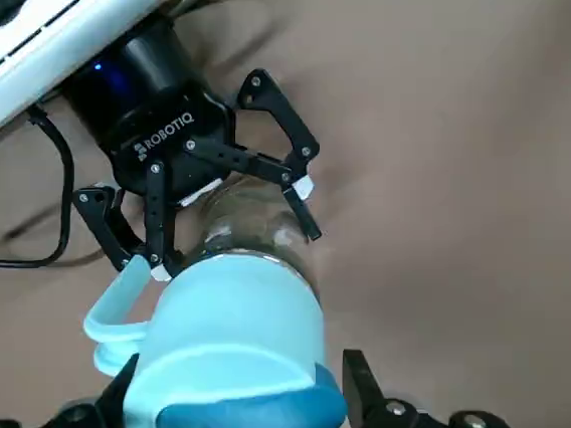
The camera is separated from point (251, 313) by 11.6cm.
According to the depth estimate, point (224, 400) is 10.5cm from the camera.
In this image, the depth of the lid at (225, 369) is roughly 10.4cm.
